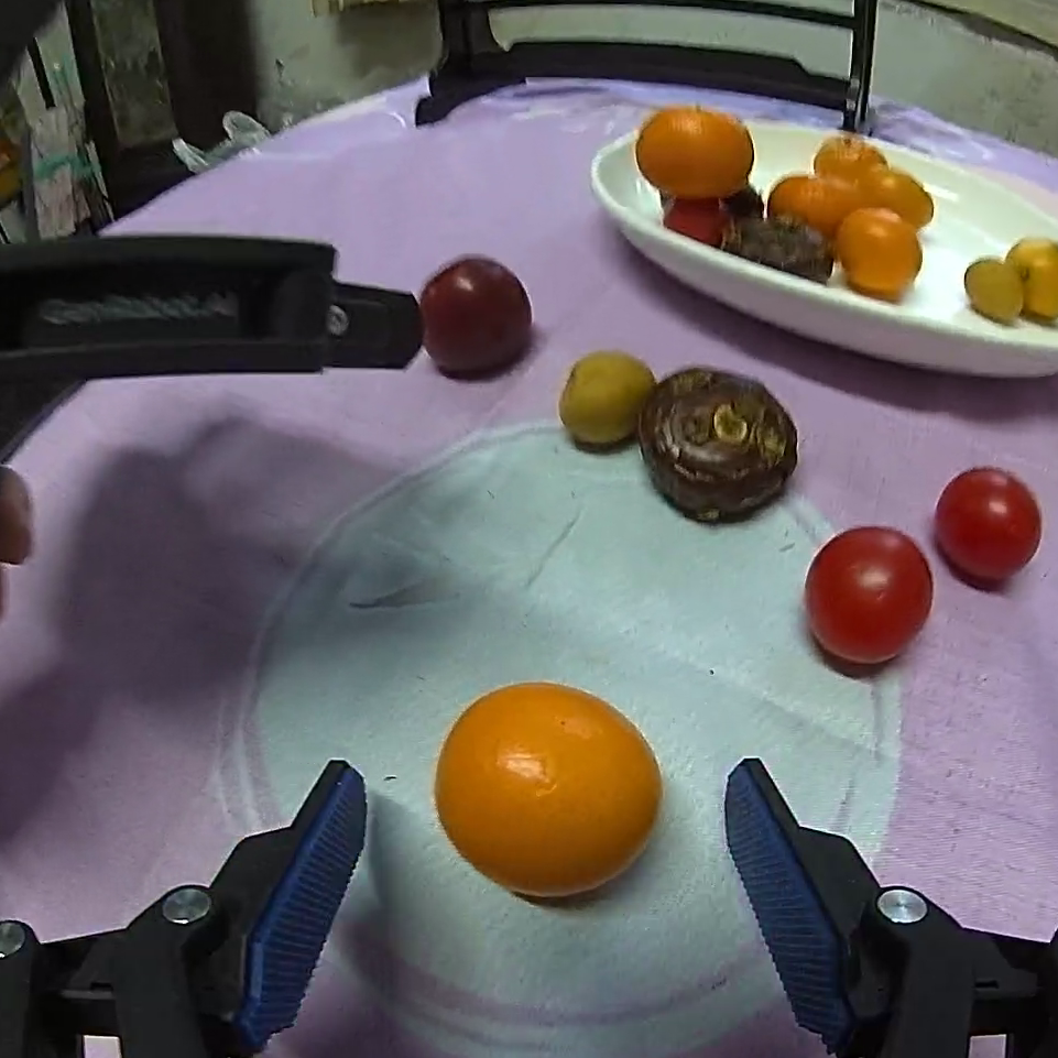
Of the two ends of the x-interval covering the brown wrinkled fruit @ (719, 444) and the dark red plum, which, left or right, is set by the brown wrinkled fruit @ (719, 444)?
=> Right.
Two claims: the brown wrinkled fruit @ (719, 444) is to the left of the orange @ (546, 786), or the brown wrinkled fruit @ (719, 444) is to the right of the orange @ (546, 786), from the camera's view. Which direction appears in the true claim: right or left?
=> Right.
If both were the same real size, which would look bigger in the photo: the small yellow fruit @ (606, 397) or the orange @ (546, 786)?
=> The orange.
